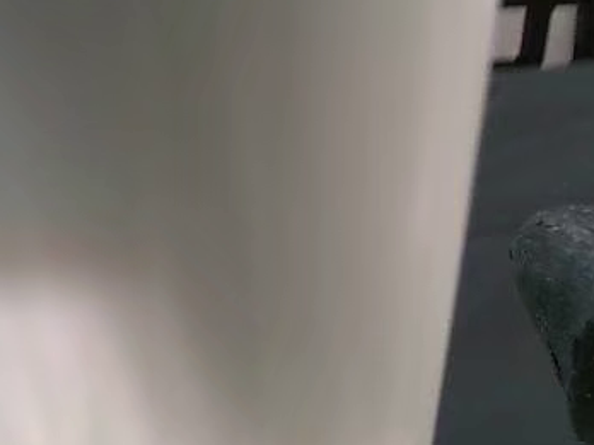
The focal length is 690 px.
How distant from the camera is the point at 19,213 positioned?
49 millimetres

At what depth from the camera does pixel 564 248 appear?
82mm

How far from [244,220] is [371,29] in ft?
0.058

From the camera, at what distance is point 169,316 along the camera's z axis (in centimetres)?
5.6

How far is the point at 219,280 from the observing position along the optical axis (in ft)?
0.185

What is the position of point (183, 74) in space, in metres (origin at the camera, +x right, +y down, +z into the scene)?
(-0.008, -0.011, 0.048)

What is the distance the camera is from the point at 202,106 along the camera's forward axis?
0.161 ft

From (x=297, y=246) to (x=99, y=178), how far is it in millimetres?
17

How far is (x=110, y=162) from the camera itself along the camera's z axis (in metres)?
0.049

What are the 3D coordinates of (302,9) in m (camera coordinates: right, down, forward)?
(0.000, -0.015, 0.046)

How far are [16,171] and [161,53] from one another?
1.3cm

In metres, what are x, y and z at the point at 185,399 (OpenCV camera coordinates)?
(-0.010, 0.015, 0.060)

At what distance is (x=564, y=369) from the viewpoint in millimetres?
89

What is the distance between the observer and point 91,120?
0.047 meters

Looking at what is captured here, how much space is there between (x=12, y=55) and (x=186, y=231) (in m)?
0.018

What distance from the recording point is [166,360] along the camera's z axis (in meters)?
0.058
